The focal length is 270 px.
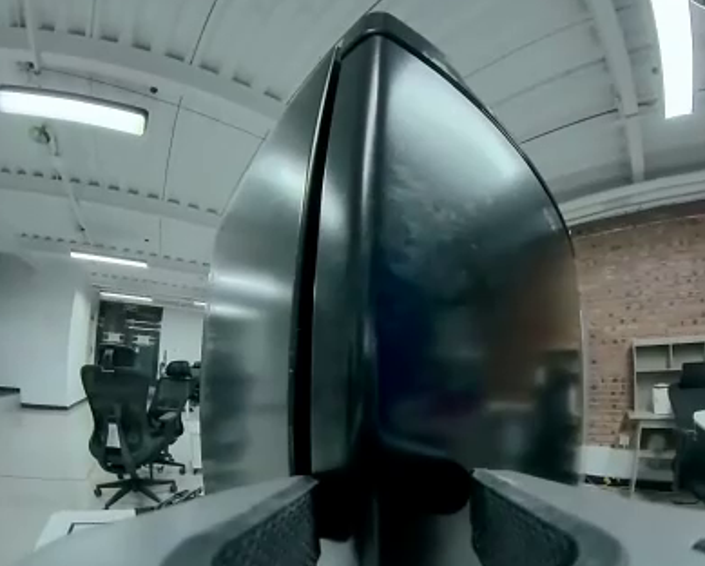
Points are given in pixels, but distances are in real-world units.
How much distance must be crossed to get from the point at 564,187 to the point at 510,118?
44.00 inches

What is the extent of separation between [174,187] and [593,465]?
4.99m

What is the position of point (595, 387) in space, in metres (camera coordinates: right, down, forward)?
(2.158, 0.839, 1.746)

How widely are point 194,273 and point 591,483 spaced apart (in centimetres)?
619.4

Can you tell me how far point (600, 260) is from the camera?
1994 mm

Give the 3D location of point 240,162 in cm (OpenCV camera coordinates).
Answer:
(-105.3, -114.8, 252.1)

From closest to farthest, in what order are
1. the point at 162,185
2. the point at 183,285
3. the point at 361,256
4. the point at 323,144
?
1. the point at 361,256
2. the point at 323,144
3. the point at 162,185
4. the point at 183,285

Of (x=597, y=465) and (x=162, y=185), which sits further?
(x=162, y=185)

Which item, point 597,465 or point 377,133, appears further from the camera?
point 597,465

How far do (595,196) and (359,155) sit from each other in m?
2.78

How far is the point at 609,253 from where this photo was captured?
6.354 feet

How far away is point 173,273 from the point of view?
4.61 meters

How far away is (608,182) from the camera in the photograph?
2.04 m

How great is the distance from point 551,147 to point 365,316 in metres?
2.74

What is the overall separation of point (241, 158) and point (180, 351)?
409.6cm

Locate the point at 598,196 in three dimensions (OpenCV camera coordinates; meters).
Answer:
(2.045, -0.858, 1.816)

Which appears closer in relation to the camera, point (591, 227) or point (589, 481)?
point (589, 481)

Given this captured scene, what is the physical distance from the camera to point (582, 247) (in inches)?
85.28

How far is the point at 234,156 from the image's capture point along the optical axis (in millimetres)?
2446

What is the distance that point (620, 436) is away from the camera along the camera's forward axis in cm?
142.6

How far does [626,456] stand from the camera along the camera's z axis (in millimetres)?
1314

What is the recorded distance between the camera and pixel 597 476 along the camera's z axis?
1439mm

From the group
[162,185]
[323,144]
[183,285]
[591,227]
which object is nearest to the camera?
[323,144]
